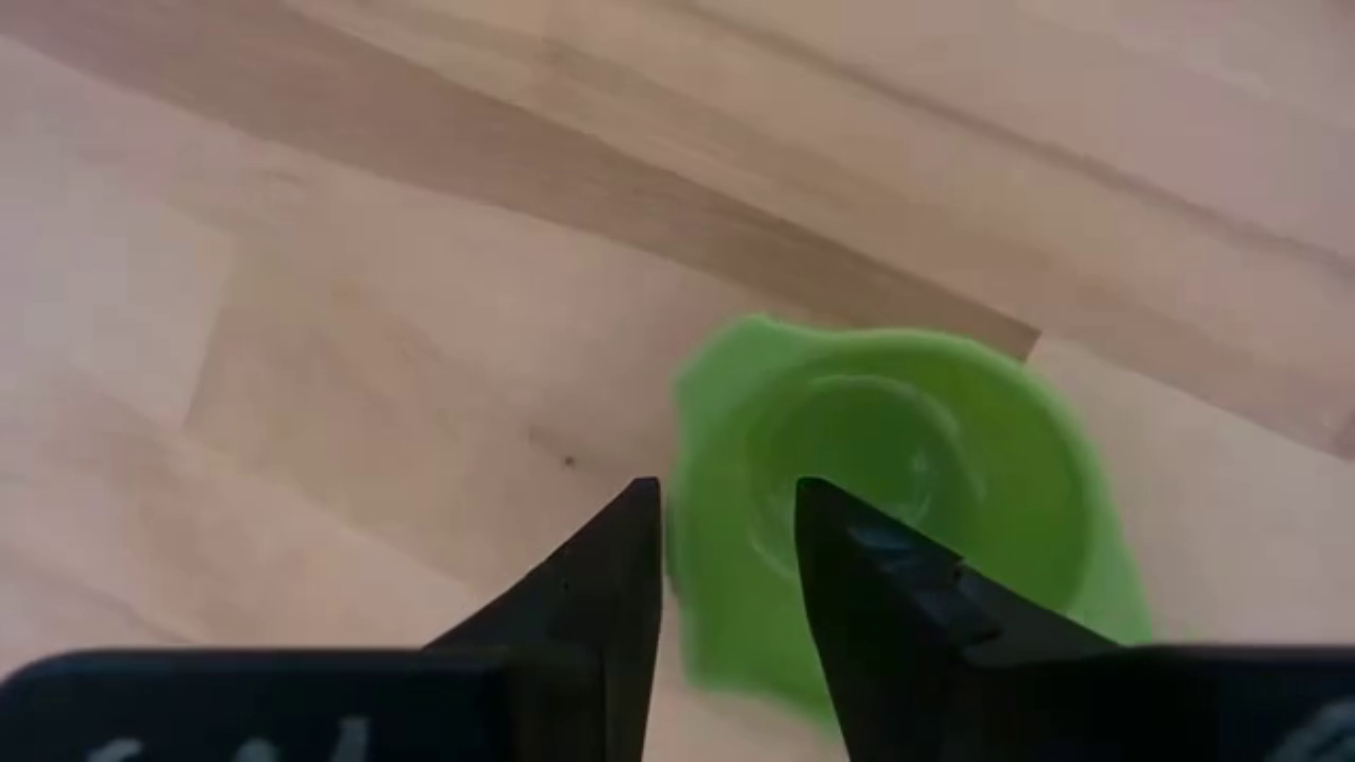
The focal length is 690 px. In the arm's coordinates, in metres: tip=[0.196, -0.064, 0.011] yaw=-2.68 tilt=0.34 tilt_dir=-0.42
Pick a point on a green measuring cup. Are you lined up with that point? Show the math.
Green measuring cup: pixel (900, 498)
Spot straight below the gripper: (753, 471)
Gap right in the image ~ 0.026 m
Gap up in the image ~ -0.005 m
Image right, in the arm's axes = (cos(yaw), sin(yaw)) = (cos(-2.68), sin(-2.68)) = (-0.895, -0.445)
Image up, in the arm's axes = (-sin(yaw), cos(yaw)) = (0.445, -0.895)
Move = gap right * image right + gap up * image up = 0.026 * (-0.895, -0.445) + (-0.005) * (0.445, -0.895) = (-0.025, -0.007) m
New position = tip + move = (0.196, -0.064) + (-0.025, -0.007) = (0.171, -0.071) m
Length of the move = sqrt((-0.025)**2 + (-0.007)**2) = 0.026 m
Lined up (within 0.02 m)? 0.026 >= 0.02, so no
